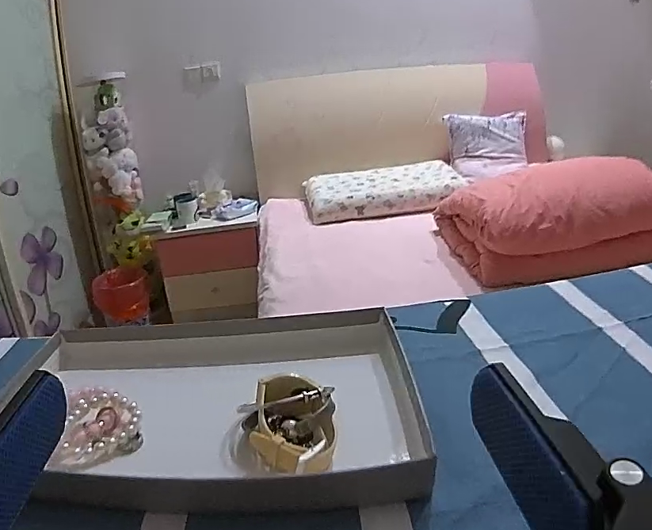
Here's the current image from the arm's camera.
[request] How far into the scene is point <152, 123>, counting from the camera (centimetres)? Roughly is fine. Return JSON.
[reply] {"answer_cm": 215}
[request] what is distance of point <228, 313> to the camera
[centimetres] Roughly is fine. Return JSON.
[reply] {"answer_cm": 212}
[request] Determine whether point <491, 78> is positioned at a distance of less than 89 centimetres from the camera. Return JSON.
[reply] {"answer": false}
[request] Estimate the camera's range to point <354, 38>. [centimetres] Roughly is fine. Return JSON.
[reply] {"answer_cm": 213}
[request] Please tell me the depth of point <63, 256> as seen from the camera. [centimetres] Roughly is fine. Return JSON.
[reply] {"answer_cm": 194}
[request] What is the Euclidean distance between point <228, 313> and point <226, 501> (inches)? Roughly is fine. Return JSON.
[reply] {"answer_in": 75}
